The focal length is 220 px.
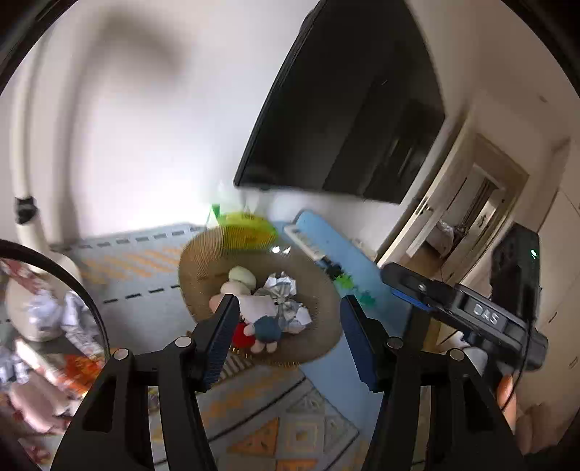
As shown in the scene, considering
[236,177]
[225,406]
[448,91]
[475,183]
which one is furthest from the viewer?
[475,183]

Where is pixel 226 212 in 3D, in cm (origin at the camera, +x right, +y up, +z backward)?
(-12.7, 6.2, -44.6)

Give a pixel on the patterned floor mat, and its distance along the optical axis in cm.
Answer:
(276, 428), 21.1 cm

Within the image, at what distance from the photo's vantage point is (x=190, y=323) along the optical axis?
28.8cm

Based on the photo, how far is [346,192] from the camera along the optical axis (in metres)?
0.565

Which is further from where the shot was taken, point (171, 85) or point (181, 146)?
point (181, 146)

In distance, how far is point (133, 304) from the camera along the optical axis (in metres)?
0.260

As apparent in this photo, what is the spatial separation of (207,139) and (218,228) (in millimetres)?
160

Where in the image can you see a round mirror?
[98,312]

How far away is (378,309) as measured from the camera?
1.644 feet

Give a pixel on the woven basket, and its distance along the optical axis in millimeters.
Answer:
(203, 254), 345 millimeters

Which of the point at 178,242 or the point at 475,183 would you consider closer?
the point at 178,242

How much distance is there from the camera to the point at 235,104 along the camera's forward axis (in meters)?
0.327

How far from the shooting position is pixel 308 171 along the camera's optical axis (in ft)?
1.360

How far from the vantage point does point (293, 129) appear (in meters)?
0.324

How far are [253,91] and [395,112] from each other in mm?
379

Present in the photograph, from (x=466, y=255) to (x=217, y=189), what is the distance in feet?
13.960

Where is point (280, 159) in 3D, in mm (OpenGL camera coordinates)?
(-13, 136, -351)

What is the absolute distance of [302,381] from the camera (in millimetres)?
285

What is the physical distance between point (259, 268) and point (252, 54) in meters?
0.396
